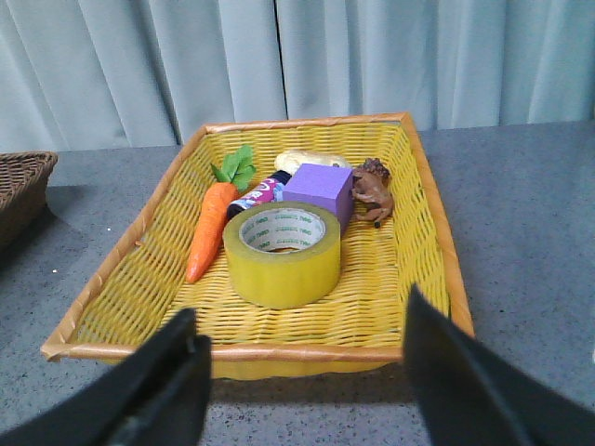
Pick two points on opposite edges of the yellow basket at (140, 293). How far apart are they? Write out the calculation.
Physical span ~ 29.1 cm
Edges: (105, 260), (452, 238)
Span in pixels = sqrt((452 - 105)**2 + (260 - 238)**2) = 348 px
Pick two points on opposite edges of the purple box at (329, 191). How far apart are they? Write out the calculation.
Physical span ~ 7.4 cm
Edges: (296, 171), (353, 206)
Span in pixels = sqrt((353 - 296)**2 + (206 - 171)**2) = 67 px
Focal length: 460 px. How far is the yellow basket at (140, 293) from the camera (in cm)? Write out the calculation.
Depth = focal length * physical span / span in pixels = 460 * 29.1 / 348 = 38.5 cm
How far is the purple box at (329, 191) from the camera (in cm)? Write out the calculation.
Depth = focal length * physical span / span in pixels = 460 * 7.4 / 67 = 50.8 cm
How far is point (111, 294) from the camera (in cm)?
37.4
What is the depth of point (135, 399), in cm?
7.9
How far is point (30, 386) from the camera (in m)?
0.375
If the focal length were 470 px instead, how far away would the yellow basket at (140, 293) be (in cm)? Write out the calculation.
Depth = focal length * physical span / span in pixels = 470 * 29.1 / 348 = 39.3 cm
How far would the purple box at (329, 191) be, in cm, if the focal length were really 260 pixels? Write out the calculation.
Depth = focal length * physical span / span in pixels = 260 * 7.4 / 67 = 28.7 cm
